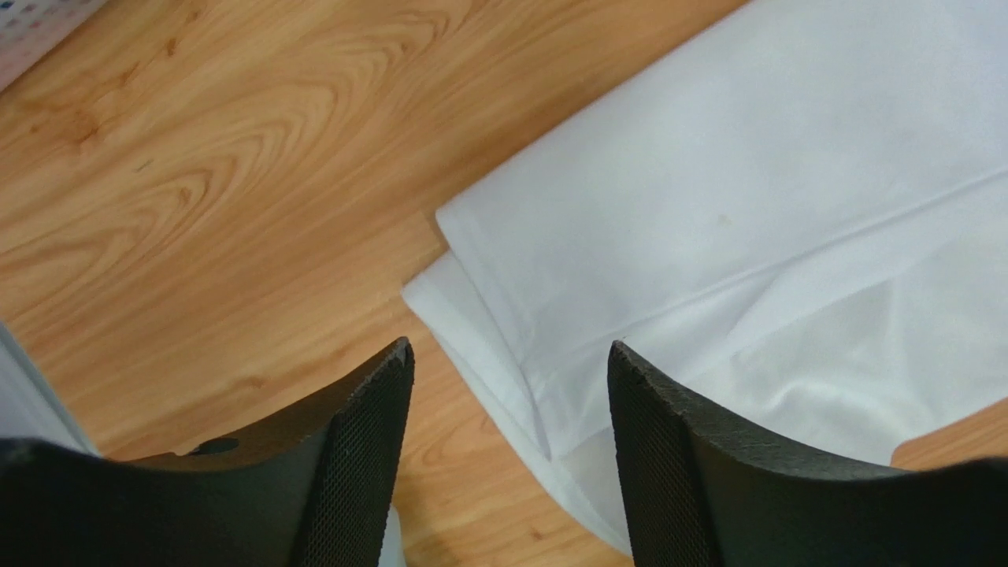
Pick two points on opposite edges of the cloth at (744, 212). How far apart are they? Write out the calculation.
True size ≈ 26.7 cm
Opposite edges: (651, 65), (894, 447)
Size in pixels = √((894 - 651)² + (447 - 65)²) = 453 px
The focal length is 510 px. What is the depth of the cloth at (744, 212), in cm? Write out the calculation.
Depth = focal length · true size / size in pixels = 510 · 26.7 / 453 = 30.1 cm
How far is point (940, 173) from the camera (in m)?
0.275
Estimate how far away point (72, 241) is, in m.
0.291
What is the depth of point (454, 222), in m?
0.285
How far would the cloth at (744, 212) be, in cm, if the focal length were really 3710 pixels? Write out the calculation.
Depth = focal length · true size / size in pixels = 3710 · 26.7 / 453 = 218.7 cm
